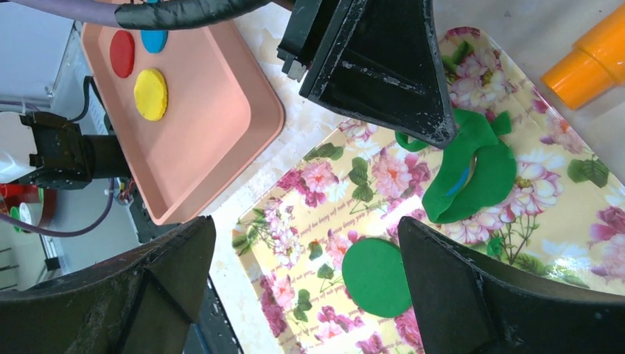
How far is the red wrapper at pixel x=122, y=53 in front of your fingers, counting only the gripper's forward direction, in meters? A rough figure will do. About 0.33 meters.
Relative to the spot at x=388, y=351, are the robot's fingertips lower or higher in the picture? In the picture, the robot's fingertips appear higher than the spot at x=388, y=351.
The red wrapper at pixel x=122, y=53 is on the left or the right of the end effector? Confirmed: left.
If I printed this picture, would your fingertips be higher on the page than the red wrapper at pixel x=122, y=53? No.
